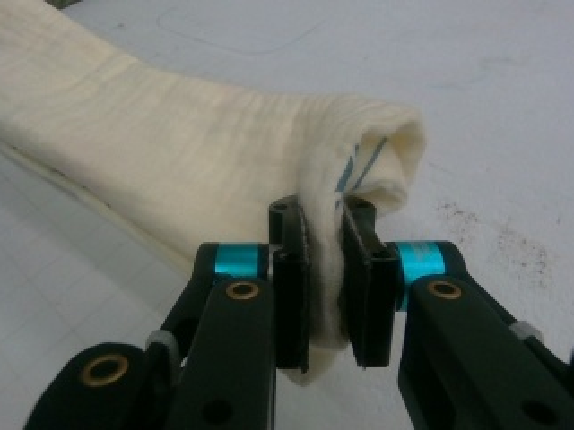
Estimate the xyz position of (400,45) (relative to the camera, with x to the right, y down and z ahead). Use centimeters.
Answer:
(8.0, -11.9, 27.5)

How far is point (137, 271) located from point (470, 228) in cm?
14.6

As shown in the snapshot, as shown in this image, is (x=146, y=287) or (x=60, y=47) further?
(x=60, y=47)

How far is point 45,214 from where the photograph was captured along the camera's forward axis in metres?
0.20

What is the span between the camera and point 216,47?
299 mm

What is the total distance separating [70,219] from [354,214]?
15.8 centimetres

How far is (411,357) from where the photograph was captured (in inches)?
2.81

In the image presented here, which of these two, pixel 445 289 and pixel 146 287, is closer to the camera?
pixel 445 289

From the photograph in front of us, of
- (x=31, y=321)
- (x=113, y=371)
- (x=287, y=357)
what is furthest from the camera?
(x=31, y=321)

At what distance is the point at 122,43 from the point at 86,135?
16.7cm

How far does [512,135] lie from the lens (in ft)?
0.67

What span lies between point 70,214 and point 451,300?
0.19 meters

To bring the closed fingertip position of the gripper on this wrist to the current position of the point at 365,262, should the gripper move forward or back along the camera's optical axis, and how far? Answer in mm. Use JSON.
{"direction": "back", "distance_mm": 33}

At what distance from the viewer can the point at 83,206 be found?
198mm

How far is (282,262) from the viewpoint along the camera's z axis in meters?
0.08

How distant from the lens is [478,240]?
0.538 ft

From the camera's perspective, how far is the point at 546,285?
0.487 ft

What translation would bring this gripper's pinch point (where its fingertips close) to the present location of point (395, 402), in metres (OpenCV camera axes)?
(0.029, 0.053, 0.015)

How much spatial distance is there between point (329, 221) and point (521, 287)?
0.10m

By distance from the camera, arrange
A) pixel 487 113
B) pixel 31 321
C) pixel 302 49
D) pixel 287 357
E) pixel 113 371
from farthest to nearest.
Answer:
pixel 302 49
pixel 487 113
pixel 31 321
pixel 287 357
pixel 113 371

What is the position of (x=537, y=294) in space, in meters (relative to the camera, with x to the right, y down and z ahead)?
(0.093, 0.030, 0.146)

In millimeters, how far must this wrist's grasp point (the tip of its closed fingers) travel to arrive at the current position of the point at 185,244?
68

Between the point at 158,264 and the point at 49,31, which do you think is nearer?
the point at 158,264

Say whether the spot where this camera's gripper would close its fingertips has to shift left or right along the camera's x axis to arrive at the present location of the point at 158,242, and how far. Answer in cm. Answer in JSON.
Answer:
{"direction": "left", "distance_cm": 6.3}

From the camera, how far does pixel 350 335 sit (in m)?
0.09

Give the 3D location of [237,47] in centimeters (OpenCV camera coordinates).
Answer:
(-3.8, -12.8, 29.6)

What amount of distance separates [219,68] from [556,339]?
9.77 inches
